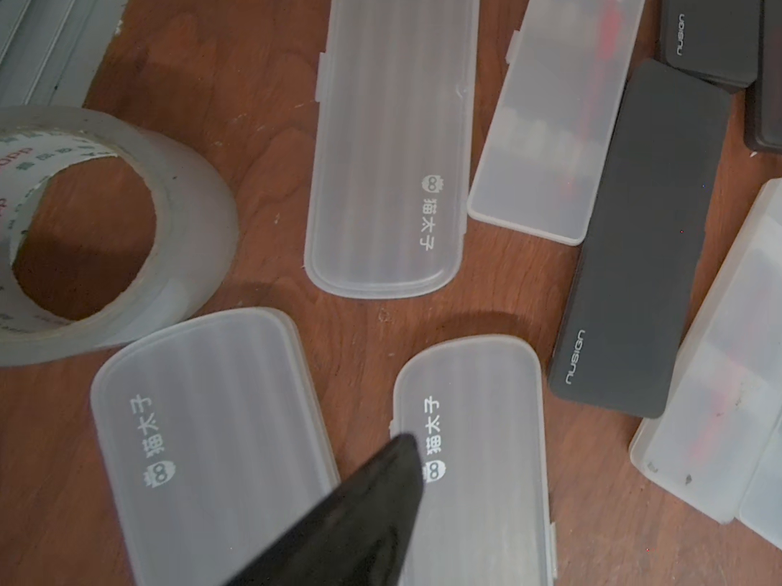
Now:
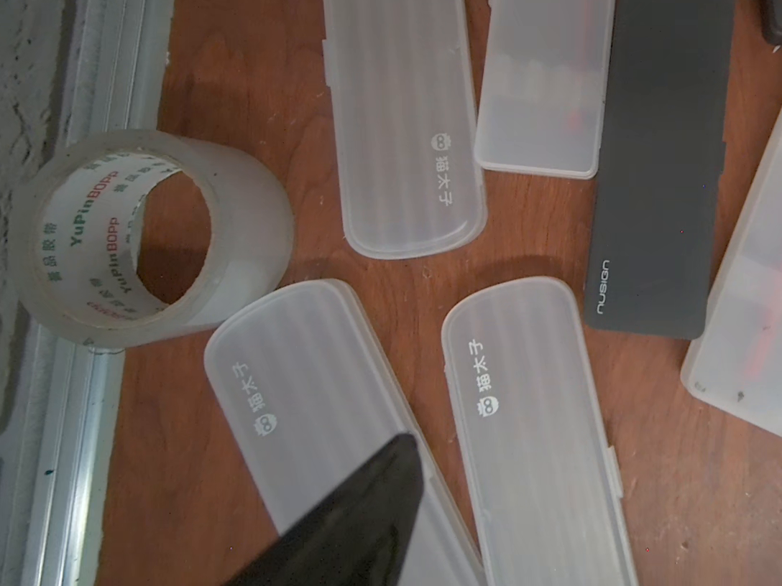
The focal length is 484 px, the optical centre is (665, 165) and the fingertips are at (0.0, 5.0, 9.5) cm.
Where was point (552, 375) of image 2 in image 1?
[504, 441]
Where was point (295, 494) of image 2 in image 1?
[171, 563]
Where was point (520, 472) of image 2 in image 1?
[455, 546]
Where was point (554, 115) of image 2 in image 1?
[551, 177]
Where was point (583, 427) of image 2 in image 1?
[527, 500]
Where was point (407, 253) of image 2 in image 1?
[367, 293]
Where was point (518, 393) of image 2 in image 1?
[465, 458]
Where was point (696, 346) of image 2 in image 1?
[651, 425]
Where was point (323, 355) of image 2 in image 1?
[247, 396]
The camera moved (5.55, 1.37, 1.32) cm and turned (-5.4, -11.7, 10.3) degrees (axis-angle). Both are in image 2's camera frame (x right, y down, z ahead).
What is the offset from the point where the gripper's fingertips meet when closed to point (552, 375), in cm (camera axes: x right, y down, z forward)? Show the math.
Match in image 1: (504, 441)
Lens distortion: small
Corrected for the turn = (504, 441) rotated by (5.4, 11.7, -10.3) degrees = (656, 389)
Disparity in x = 656 - 552 = 104 px
Pixels from centre = 656 - 665 = -9 px
Depth = (focal length * move right - pixels from centre * move ahead) / disparity = (484 * 5.55 - (-9) * 1.32) / 104 = (2686.2 - (-11.88)) / 104 = 2698.08 / 104 = 25.9 cm
Right of the camera ~ -6.0 cm
Down from the camera ~ 10.5 cm
Offset = (right, down, depth) - fingertips = (-6.0, 10.5, 25.9) - (0.0, 5.0, 9.5) = (-6.0, 5.5, 16.4) cm
Between the fingers? no
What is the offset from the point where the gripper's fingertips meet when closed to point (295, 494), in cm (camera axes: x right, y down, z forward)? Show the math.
Match in image 1: (171, 563)
Lens distortion: small
Corrected for the turn = (171, 563) rotated by (5.4, 11.7, -10.3) degrees = (419, 500)
Disparity in x = 419 - 295 = 124 px
Pixels from centre = 419 - 665 = -246 px
Depth = (focal length * move right - pixels from centre * move ahead) / disparity = (484 * 5.55 - (-246) * 1.32) / 124 = (2686.2 - (-324.72)) / 124 = 3010.92 / 124 = 24.3 cm
Right of the camera ~ -18.6 cm
Down from the camera ~ 15.5 cm
Offset = (right, down, depth) - fingertips = (-18.6, 15.5, 24.3) - (0.0, 5.0, 9.5) = (-18.6, 10.5, 14.8) cm
Between the fingers? no
